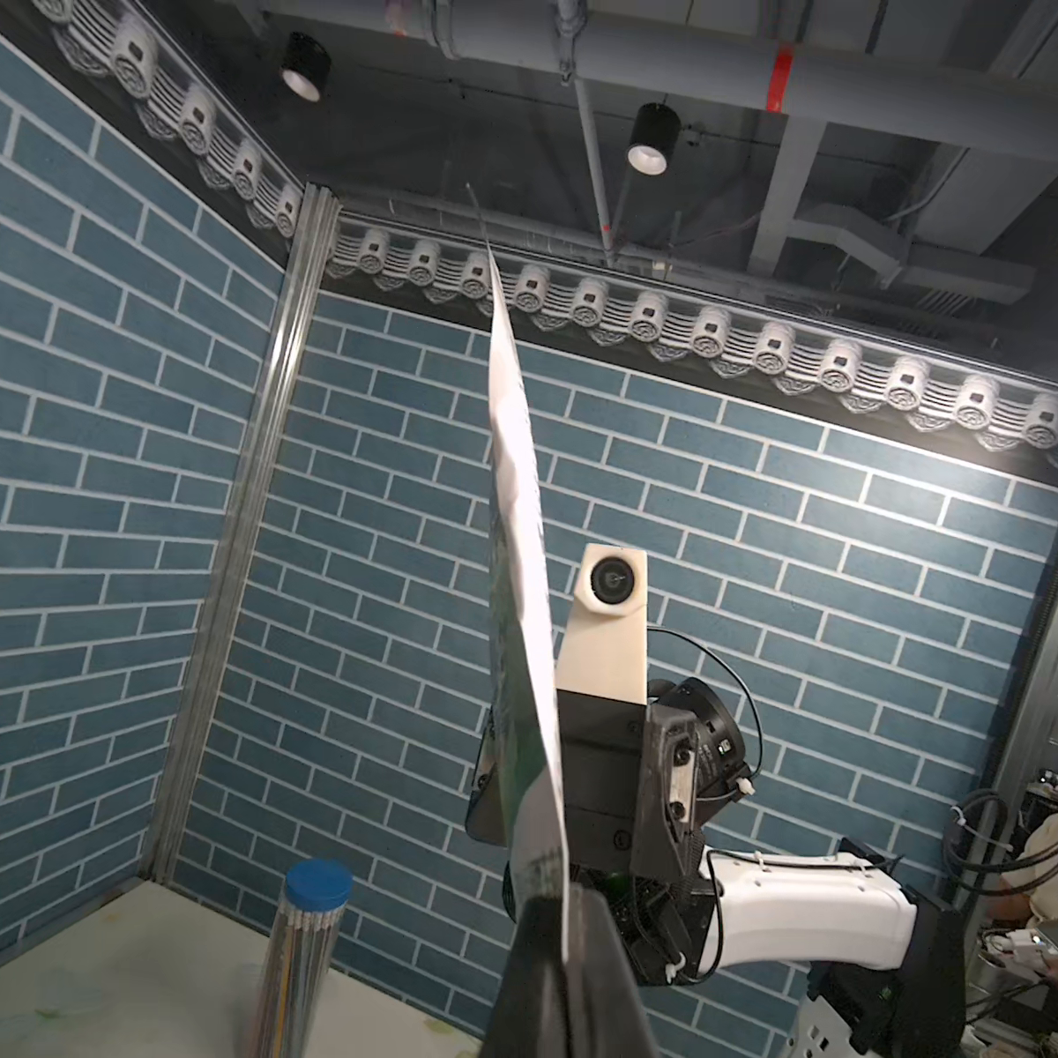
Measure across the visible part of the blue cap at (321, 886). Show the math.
Real span ≈ 6.5 cm
Edge pixels: (285, 886), (351, 886)
Apparent span = 351 - 285 = 66 px
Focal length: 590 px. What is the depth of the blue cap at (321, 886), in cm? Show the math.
Depth = focal length * real span / apparent span = 590 * 6.5 / 66 = 58.1 cm
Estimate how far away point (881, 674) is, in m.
0.715
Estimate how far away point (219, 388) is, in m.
0.761
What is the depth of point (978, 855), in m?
0.680
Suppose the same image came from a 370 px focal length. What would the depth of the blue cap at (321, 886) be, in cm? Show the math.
Depth = focal length * real span / apparent span = 370 * 6.5 / 66 = 36.4 cm
